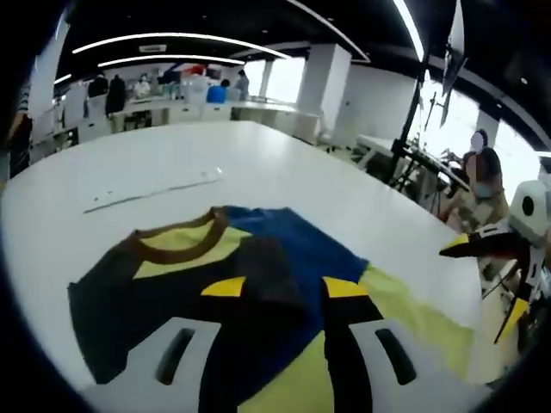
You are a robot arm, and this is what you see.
Input: Please give distance of pixel <323, 86> from pixel <358, 81>. Give it in meters. Leave out the unit.
Output: 1.14
Input: Please give distance of pixel <217, 87> from pixel <408, 194>. Give it in meters. Leave out the unit.
Output: 2.81
Input: Please give distance of pixel <149, 150> from pixel <368, 285>. Give it in meters. Leave out the unit.
Output: 0.58
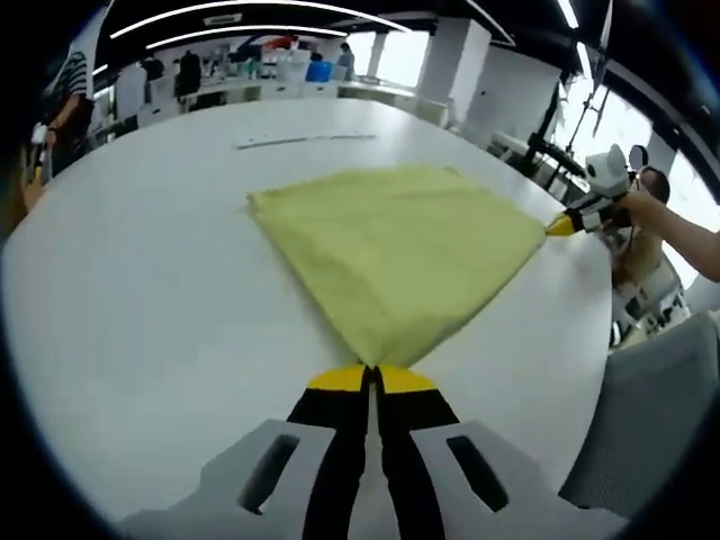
Input: Please give distance of pixel <421, 356> from pixel <203, 388>. Give it in meters. Leave out the unit.
Output: 0.14
Input: Please give distance of pixel <500, 190> from pixel <336, 91>. Give it in meters. Leave out the unit.
Output: 2.26
Input: Please give distance of pixel <323, 196> from pixel <408, 126>. Give it in meters. Leave out the unit.
Output: 0.54
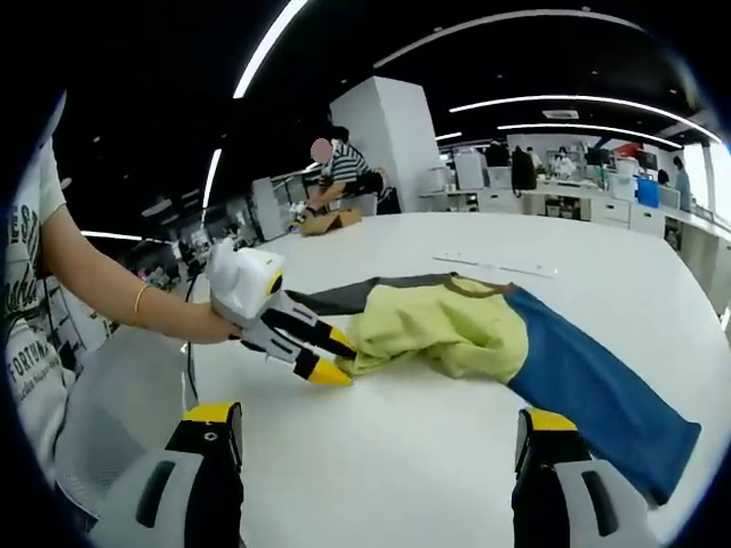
Input: Please give distance of pixel <215, 330> from pixel <284, 338>. Give it in meters. Leave out the unit.
Output: 0.08
Input: Please give distance of pixel <484, 485> from pixel <320, 223>. Give it in meters. Leave out the unit.
Output: 1.38
Input: Please give distance of pixel <360, 476> from pixel <355, 226>. Give it in meters. Leave out the unit.
Output: 1.22
